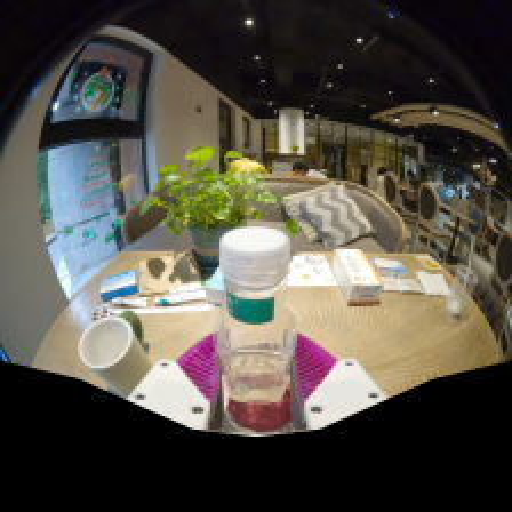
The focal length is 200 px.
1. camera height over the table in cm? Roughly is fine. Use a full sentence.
The camera is 26 cm above the table.
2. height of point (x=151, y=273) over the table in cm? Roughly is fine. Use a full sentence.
Measured up from the table, point (x=151, y=273) is at 3 cm.
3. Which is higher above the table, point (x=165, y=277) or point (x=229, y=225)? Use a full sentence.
Of point (x=165, y=277) and point (x=229, y=225), point (x=229, y=225) is higher.
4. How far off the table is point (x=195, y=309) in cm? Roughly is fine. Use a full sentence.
Relative to the table, the height of point (x=195, y=309) is 0 cm.
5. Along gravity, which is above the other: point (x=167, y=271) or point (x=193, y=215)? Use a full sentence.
Of point (x=167, y=271) and point (x=193, y=215), point (x=193, y=215) is higher.
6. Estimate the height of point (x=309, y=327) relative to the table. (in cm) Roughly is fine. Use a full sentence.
Relative to the table, the height of point (x=309, y=327) is 0 cm.
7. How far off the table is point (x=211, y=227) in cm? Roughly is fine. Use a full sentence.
Point (x=211, y=227) is 12 cm above the table.
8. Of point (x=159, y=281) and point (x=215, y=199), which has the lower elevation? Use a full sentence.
Of point (x=159, y=281) and point (x=215, y=199), point (x=159, y=281) is lower.
